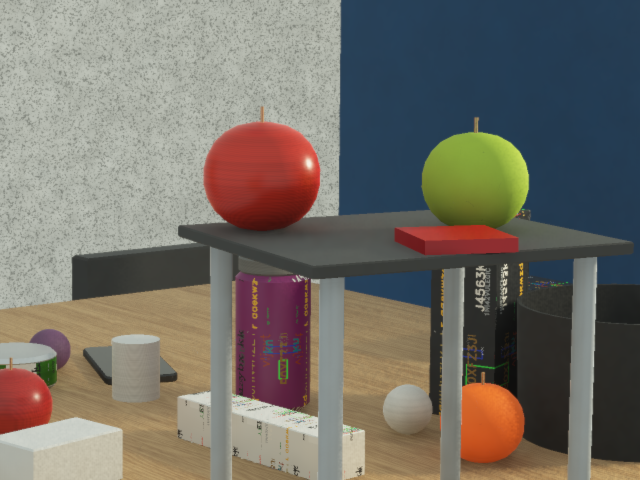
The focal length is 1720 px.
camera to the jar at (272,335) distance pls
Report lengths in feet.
Approximately 5.1 ft.
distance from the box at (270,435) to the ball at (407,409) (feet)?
roughly 0.5 ft
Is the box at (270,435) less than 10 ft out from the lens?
yes
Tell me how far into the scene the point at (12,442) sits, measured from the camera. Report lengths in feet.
4.2 ft, roughly.
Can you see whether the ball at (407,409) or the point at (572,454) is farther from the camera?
That would be the ball at (407,409).
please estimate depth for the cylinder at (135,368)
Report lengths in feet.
Looks like 5.2 ft.
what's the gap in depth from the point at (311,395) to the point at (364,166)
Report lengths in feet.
2.3 ft more distance.
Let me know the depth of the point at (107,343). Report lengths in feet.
Around 6.1 ft.
